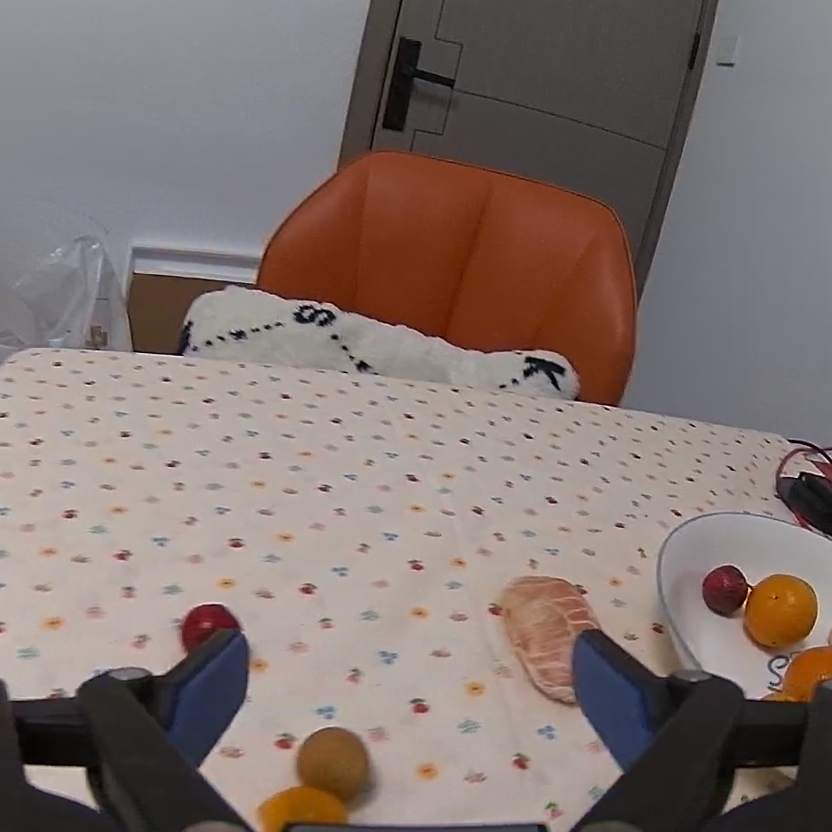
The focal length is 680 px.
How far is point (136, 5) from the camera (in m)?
1.206
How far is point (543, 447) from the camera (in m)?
0.481
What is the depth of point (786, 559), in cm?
35.7
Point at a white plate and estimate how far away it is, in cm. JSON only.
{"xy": [684, 552], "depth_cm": 33.1}
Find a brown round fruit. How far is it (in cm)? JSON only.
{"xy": [334, 764], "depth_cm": 20.2}
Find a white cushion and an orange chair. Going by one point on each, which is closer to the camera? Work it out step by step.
White cushion: at (383, 341), depth ≈ 76.4 cm
Orange chair: at (457, 282), depth ≈ 84.2 cm
Depths: 76.4 < 84.2
Closer to the camera: white cushion
